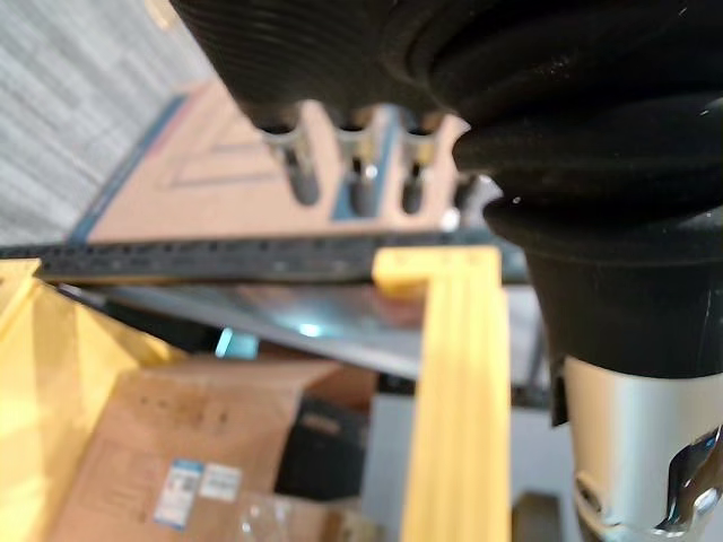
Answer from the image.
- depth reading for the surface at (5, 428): 14.0 inches.
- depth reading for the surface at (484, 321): 9.2 inches.
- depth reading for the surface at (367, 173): 5.9 inches.
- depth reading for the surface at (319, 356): 19.4 inches.
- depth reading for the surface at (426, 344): 9.3 inches.
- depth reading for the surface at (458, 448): 7.9 inches.
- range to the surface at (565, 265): 3.1 inches.
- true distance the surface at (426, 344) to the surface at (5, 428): 18.0 inches.
